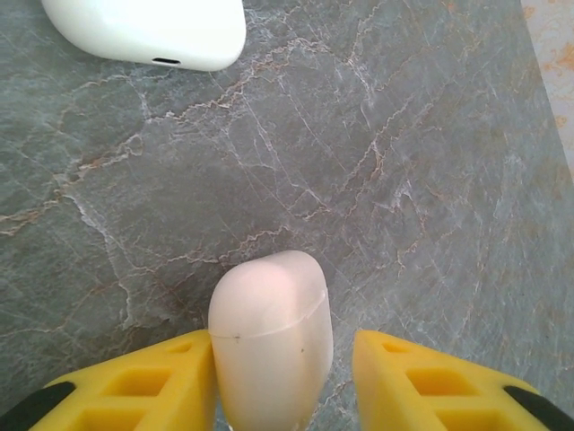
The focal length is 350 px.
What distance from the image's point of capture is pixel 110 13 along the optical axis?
0.091 meters

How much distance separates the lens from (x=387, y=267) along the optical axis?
0.173 metres

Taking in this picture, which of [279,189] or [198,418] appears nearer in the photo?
[198,418]

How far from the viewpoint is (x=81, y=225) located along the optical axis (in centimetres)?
9.4

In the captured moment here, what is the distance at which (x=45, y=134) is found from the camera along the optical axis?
0.092 m

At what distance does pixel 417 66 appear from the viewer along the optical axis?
22.4cm

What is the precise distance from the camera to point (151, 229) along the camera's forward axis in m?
0.106

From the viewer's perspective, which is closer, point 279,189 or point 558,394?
point 279,189

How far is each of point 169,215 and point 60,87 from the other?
0.046 meters

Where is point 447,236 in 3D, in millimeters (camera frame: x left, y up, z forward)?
(-100, -12, 213)

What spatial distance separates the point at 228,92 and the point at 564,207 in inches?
16.10

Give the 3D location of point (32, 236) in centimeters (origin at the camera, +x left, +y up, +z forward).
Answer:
(6.3, -0.5, 8.7)

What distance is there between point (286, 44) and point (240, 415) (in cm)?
14.2

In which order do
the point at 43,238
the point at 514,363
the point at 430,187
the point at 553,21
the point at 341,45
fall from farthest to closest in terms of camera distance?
1. the point at 553,21
2. the point at 514,363
3. the point at 430,187
4. the point at 341,45
5. the point at 43,238

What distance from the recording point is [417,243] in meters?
0.192

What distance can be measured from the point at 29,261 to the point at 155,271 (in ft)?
0.103

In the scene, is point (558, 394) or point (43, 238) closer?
point (43, 238)

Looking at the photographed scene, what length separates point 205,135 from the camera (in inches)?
4.81

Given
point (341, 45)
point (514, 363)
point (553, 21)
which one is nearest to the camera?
point (341, 45)

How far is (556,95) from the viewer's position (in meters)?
0.444

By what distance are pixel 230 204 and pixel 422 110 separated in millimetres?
155

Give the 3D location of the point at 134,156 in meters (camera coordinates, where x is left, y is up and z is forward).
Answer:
(0.045, 0.018, 0.106)

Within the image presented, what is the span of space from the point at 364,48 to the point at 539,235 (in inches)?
9.84
